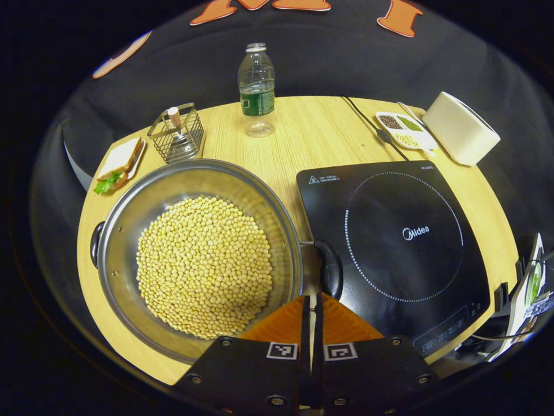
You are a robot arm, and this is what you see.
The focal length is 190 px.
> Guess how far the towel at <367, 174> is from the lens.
I can't find the towel in this picture.
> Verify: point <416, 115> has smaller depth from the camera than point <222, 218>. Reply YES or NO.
NO
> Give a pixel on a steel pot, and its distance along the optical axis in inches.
<198, 254>, 8.3 inches
